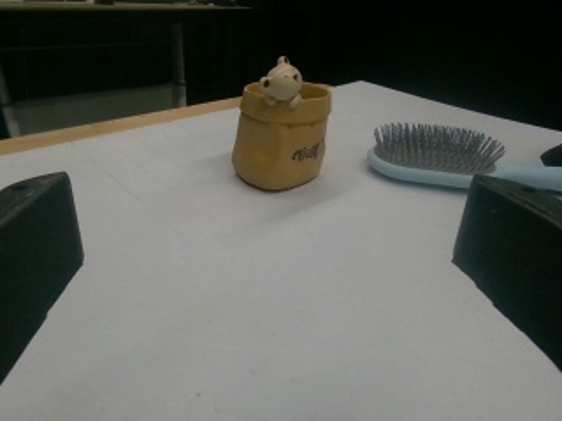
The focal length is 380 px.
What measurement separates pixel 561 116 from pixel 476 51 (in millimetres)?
309

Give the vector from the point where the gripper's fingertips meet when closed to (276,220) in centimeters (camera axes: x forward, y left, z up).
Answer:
(18.4, 0.0, -1.2)

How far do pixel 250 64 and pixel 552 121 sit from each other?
1746 mm

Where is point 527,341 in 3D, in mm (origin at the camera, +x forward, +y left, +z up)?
(213, -131, -70)

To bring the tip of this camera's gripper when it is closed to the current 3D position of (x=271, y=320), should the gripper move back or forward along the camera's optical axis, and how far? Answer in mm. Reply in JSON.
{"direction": "forward", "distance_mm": 98}

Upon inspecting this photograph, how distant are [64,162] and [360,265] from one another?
28.5 centimetres

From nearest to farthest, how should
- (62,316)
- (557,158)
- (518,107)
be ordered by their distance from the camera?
(62,316) < (557,158) < (518,107)

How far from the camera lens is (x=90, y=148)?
0.377 m

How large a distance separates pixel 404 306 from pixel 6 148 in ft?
1.400

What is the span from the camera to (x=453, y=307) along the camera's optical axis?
9.03 inches

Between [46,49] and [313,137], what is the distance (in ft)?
5.102

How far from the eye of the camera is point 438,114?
0.570 meters

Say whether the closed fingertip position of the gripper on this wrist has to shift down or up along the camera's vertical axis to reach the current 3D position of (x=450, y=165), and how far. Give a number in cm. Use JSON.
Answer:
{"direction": "up", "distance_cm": 3.6}

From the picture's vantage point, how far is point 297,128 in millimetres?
307

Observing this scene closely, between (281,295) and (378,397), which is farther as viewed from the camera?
(281,295)

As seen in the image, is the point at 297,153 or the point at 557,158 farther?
the point at 557,158

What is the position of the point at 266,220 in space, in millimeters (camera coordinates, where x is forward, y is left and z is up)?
(290, 12, -7)

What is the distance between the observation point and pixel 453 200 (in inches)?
13.63

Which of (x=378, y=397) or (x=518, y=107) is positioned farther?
(x=518, y=107)

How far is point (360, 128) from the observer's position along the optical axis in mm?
491

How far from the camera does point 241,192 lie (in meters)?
0.325

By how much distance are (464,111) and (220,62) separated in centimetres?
192.8

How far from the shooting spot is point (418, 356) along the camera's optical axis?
0.196 meters

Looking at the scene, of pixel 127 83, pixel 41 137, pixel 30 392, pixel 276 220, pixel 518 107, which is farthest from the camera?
pixel 127 83

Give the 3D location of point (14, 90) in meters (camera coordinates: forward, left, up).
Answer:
(1.389, 1.030, 0.467)

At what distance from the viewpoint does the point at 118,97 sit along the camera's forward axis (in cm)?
168.4

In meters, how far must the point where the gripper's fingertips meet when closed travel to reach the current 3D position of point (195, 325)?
0.117
